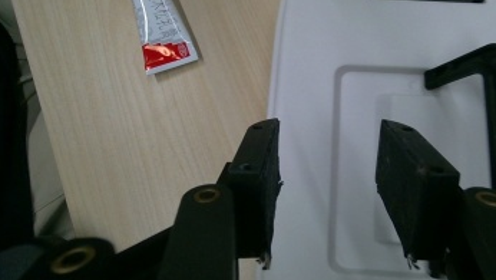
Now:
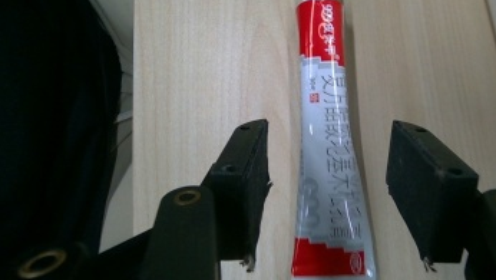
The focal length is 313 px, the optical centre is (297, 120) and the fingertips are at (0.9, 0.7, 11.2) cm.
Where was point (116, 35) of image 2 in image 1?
[1, 18]
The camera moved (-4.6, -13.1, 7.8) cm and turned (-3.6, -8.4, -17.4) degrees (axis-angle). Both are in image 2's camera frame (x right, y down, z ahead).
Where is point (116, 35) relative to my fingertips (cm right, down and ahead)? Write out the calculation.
In image 1: (1, 18)
Lens distortion: small
Without the rotation = (1, 18) rotated by (3.6, 8.4, 17.4) degrees = (112, -63)
Parallax in y = -63 − 35 = -98 px
Pixels from centre = -63 − 120 = -183 px
Depth = (focal length × move down − pixels from centre × move ahead) / parallax = (313 × (-13.1) − (-183) × 7.8) / (-98) = (-4100.3 − (-1427.4)) / (-98) = -2672.9 / (-98) = 27.3 cm
Right of the camera ≈ -16.0 cm
Down from the camera ≈ -7.5 cm
From the fingertips = (right, down, depth) − fingertips = (-16.0, -7.5, 27.3) − (0.9, 0.7, 11.2) = (-16.9, -8.2, 16.1) cm
Between the fingers? no
